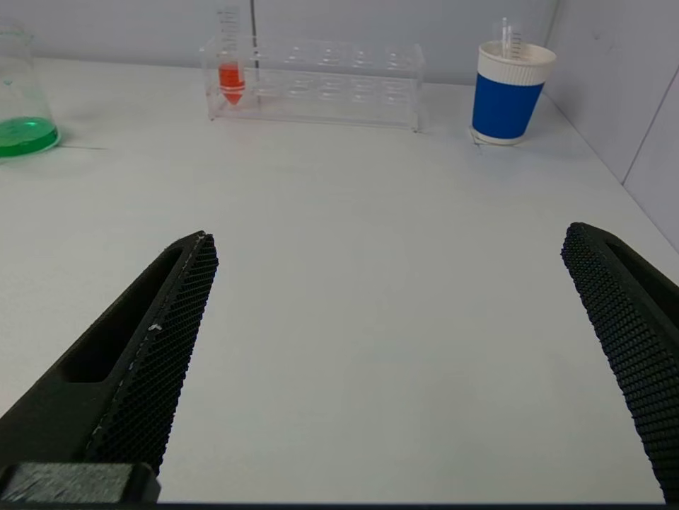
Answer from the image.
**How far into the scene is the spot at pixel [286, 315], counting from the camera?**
The camera is 11.5 inches from the spot at pixel [286, 315].

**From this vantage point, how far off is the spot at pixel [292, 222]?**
I'd say 14.7 inches.

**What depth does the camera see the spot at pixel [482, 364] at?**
The spot at pixel [482, 364] sits about 10.5 inches away.

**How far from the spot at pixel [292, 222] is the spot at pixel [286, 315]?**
Approximately 4.1 inches.

